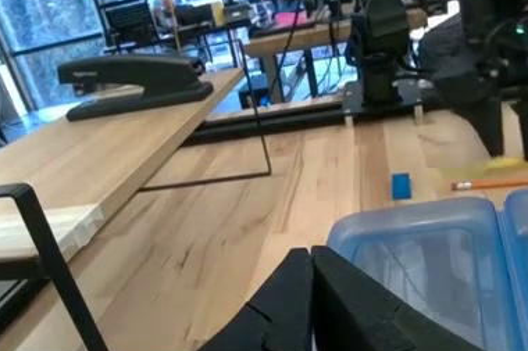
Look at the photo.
| distance from fingertips to the orange pencil | 0.42 metres |
